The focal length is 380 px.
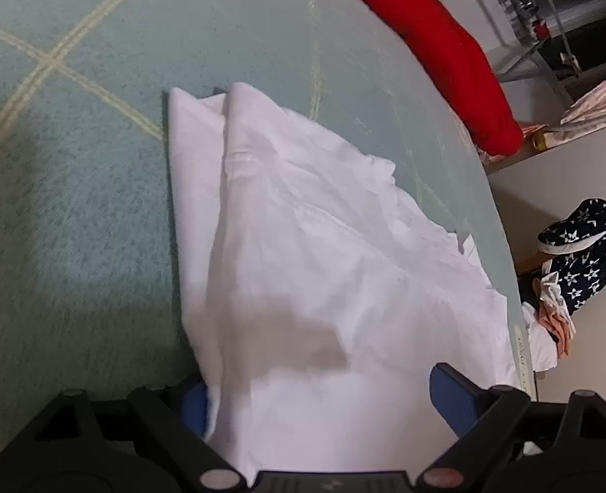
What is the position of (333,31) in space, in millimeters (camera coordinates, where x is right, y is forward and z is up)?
(30, 381, 242)

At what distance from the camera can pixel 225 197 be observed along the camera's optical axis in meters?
0.154

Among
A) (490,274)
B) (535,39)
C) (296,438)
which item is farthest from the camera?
(535,39)

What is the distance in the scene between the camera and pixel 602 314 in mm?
1238

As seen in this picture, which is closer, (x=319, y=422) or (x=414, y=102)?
(x=319, y=422)

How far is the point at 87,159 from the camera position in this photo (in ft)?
0.386

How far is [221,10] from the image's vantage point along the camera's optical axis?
8.77 inches

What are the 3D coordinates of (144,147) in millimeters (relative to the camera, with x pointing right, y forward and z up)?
(-63, 139, 40)

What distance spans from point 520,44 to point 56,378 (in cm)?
295.7

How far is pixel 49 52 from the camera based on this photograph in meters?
0.114

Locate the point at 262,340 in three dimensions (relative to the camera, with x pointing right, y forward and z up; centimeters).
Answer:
(-1.5, 14.2, -3.5)

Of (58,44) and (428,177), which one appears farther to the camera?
(428,177)

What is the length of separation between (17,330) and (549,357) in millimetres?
1434

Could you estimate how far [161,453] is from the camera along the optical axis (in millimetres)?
68

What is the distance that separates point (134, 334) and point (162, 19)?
0.547ft

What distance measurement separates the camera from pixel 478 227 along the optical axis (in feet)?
1.836

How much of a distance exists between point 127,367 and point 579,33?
3081mm

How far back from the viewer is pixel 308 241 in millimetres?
188

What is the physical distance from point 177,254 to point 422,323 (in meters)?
0.185

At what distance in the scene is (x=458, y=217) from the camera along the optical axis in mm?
467

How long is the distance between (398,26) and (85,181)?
728 mm

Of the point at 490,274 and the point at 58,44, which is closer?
the point at 58,44

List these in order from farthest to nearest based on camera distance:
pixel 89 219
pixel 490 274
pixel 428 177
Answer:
pixel 490 274 > pixel 428 177 > pixel 89 219
